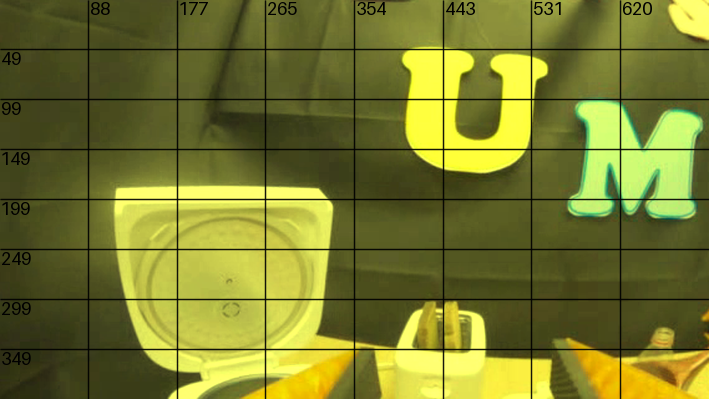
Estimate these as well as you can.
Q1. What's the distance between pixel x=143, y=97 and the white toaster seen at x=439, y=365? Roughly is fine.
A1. 90cm

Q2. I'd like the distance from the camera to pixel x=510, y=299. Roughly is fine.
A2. 90cm

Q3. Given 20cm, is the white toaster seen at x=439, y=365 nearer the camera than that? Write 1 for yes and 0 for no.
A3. 0

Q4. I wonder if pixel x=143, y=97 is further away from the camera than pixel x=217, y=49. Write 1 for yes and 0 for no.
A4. 0

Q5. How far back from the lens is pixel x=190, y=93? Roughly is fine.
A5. 98cm

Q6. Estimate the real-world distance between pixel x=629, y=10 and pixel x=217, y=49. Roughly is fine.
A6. 116cm

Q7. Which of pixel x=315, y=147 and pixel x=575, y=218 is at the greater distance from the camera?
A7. pixel x=315, y=147

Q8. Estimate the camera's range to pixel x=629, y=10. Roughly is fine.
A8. 76cm

